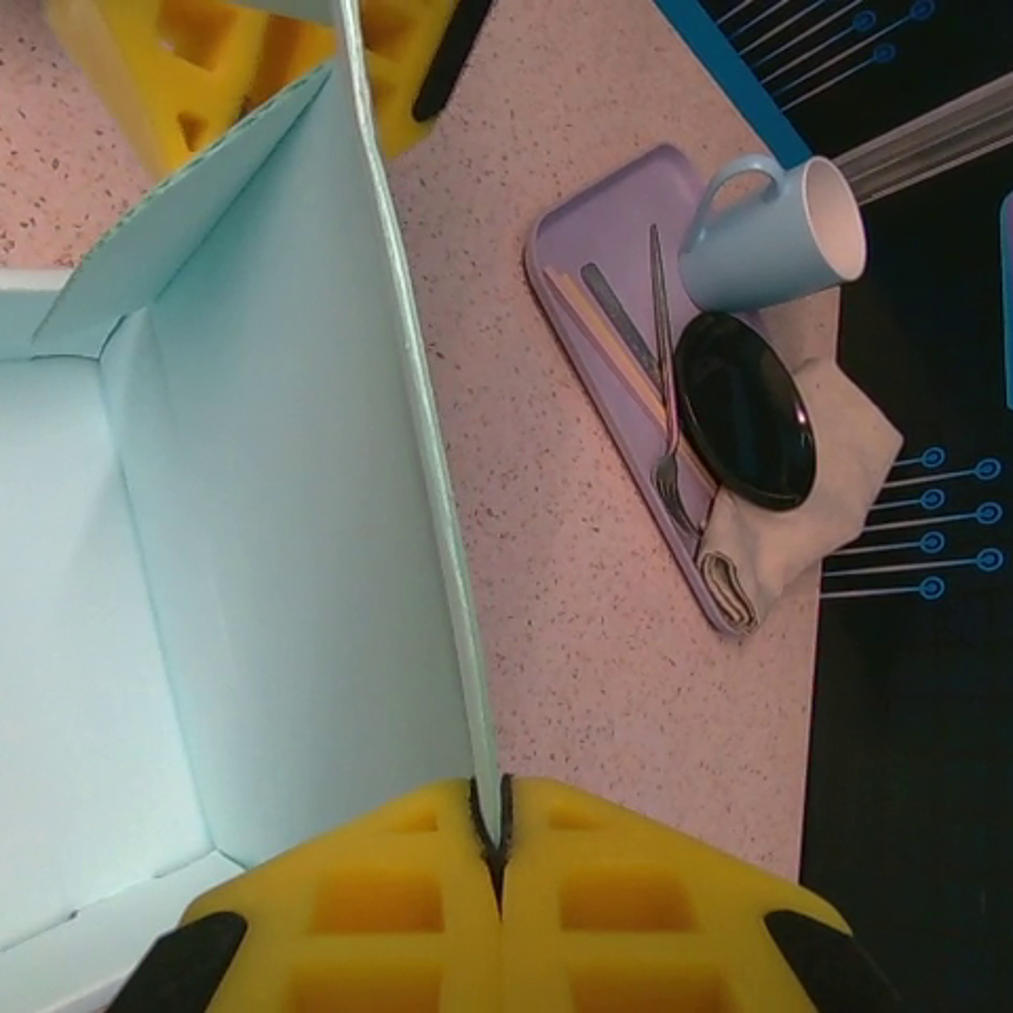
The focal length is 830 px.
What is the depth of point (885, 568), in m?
0.639
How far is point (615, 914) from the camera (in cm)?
7.1
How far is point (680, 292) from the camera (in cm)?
58.3
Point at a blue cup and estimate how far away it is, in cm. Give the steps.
Pixel: (786, 243)
Edge pixels: (681, 250), (857, 206)
Size in pixels = sqrt((857 - 681)**2 + (250 - 206)**2) = 181 px
Actual size ~ 12.0 cm
Distance from the camera = focal length * actual size / size in pixels = 830 * 12.0 / 181 = 55.0 cm
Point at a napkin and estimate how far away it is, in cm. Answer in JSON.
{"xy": [756, 549], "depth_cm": 55.3}
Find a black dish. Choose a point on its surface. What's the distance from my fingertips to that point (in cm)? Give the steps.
Where the fingertips would meet: pixel (502, 822), depth ~ 9.3 cm
Black dish: pixel (743, 412), depth ~ 58.5 cm
Forward = object depth - fingertip depth = 58.5 - 9.3 = 49.2 cm
Right of the fingertips ~ 17.8 cm
Down from the fingertips ~ -10.7 cm
Distance = sqrt(forward**2 + right**2 + down**2) = sqrt(49.2**2 + 17.8**2 + (-10.7)**2) = 53.4 cm
